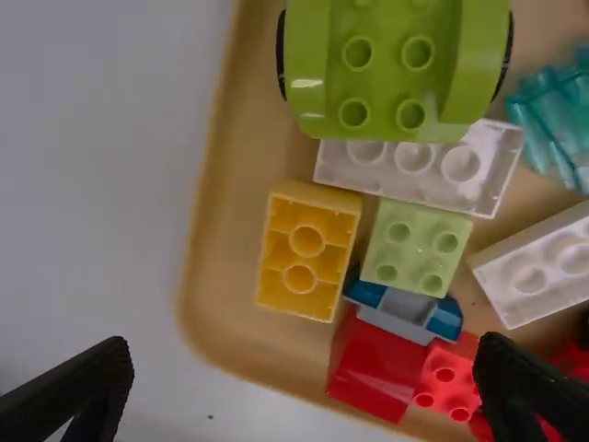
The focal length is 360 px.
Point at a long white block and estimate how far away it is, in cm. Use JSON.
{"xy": [420, 167], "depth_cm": 13.0}
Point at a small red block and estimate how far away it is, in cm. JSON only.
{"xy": [448, 379], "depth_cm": 15.5}
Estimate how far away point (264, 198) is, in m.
0.159
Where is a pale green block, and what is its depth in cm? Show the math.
Location: (418, 247)
Edge pixels: (370, 236), (460, 259)
Size in the image = √((460 - 370)² + (259 - 236)²) = 93 px
Real size ≈ 3.5 cm
Distance = focal length · real size / size in the image = 360 · 3.5 / 93 = 13.5 cm
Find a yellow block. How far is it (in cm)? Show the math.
Location: (308, 250)
Edge pixels: (290, 313), (319, 186)
Size in the image = √((319 - 290)² + (313 - 186)²) = 130 px
Real size ≈ 5.3 cm
Distance = focal length · real size / size in the image = 360 · 5.3 / 130 = 14.7 cm
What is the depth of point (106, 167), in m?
0.166
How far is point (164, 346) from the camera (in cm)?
20.4
